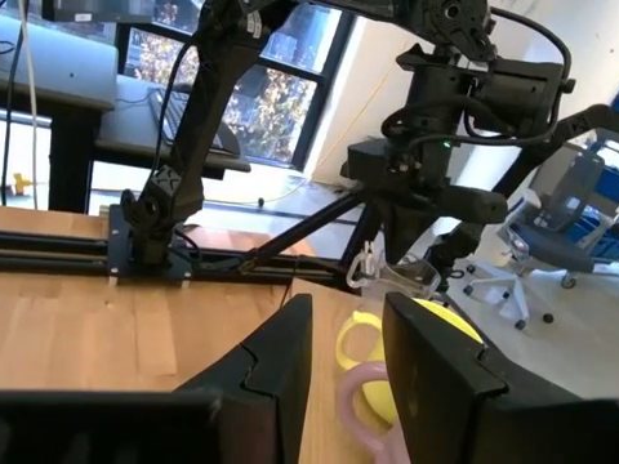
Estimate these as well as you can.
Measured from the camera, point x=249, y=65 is 52.0 cm away.
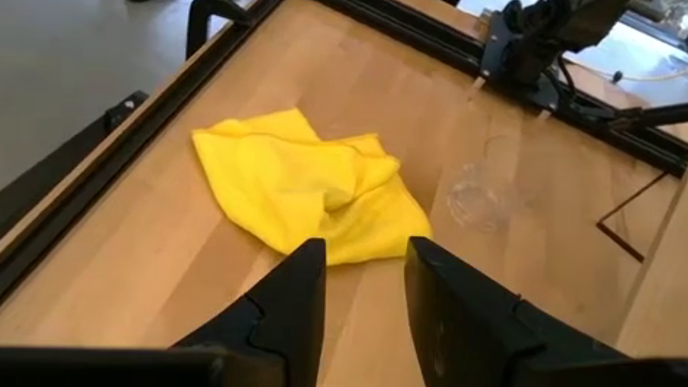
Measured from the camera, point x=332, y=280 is 43.5 cm away.
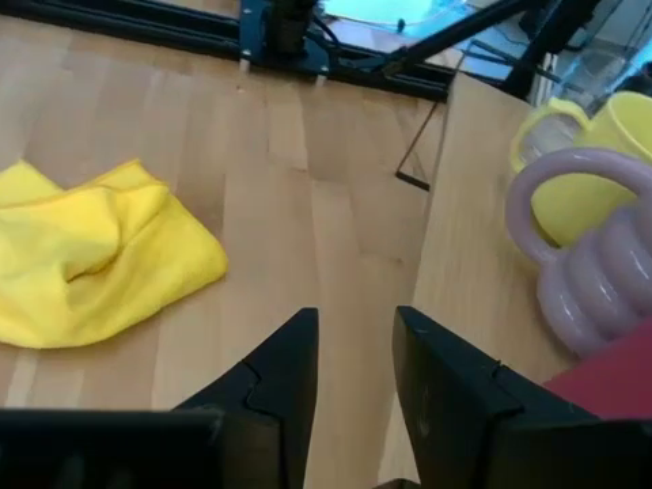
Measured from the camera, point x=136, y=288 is 34.4 cm away.
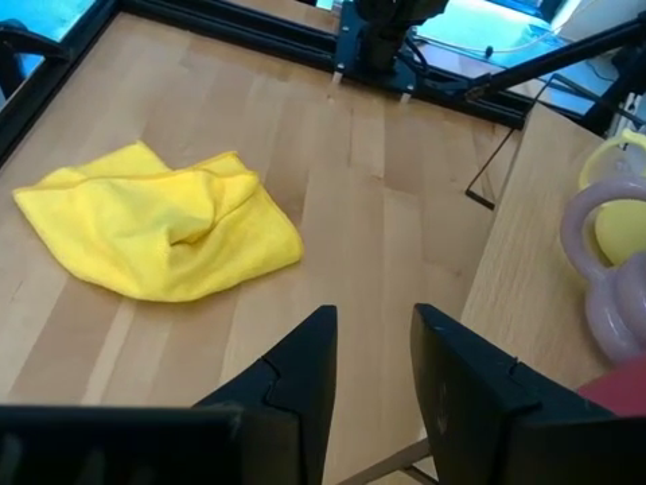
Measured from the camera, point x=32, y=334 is 34.1 cm away.
